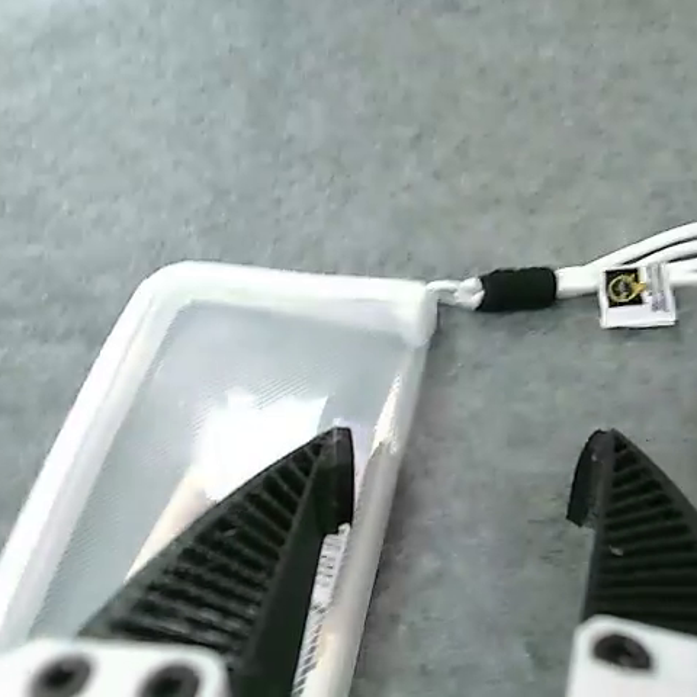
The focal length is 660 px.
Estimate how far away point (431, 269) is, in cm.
27.6
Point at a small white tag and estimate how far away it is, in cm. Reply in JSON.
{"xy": [638, 296], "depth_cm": 26.0}
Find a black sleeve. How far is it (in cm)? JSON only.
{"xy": [520, 288], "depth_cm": 25.9}
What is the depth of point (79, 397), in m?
0.25
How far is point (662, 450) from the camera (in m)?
0.23
